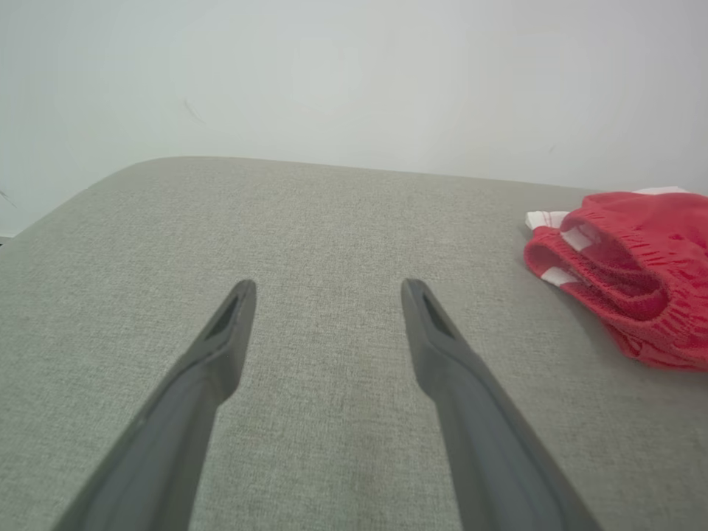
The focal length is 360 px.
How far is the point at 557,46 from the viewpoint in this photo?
51.5 centimetres

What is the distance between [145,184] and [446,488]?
401 mm

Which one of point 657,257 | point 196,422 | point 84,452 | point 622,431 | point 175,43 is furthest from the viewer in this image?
point 175,43

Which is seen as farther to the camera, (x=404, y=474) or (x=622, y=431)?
(x=622, y=431)

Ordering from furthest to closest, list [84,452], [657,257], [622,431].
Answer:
1. [657,257]
2. [622,431]
3. [84,452]

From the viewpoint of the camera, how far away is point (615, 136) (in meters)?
0.573

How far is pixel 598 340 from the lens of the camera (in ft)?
0.744

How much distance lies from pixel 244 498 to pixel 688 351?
227 mm

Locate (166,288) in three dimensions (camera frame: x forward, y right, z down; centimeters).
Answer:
(23.6, -12.9, 1.6)

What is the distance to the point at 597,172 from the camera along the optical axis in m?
0.602

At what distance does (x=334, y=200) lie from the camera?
35.2 centimetres

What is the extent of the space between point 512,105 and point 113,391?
0.607 m

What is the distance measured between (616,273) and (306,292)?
19.1cm

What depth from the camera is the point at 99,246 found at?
0.902 ft

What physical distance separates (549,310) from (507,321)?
0.034 m

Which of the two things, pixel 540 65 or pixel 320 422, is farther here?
pixel 540 65

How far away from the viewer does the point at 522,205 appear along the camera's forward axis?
0.372m

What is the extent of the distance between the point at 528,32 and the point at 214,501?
0.627 m

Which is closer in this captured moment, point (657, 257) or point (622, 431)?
point (622, 431)

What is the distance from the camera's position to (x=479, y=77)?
0.539m

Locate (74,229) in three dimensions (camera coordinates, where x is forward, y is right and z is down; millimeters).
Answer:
(301, -252, -33)

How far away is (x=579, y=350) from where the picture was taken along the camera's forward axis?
0.219m

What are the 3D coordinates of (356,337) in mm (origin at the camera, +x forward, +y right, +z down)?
(214, 1, 43)
